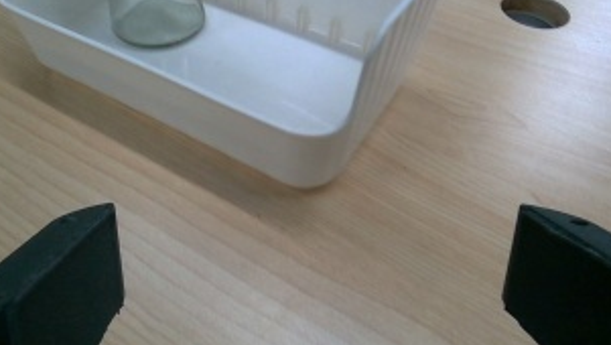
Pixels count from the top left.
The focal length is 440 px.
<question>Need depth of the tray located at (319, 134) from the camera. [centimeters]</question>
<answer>18.3 centimeters</answer>
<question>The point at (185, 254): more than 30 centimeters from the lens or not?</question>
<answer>no</answer>
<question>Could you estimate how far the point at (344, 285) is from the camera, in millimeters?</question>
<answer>197 millimeters</answer>
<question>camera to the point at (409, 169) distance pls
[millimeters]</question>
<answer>243 millimeters</answer>
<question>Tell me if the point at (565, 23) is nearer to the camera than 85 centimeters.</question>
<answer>yes</answer>
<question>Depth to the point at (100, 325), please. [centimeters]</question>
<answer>8.1 centimeters</answer>
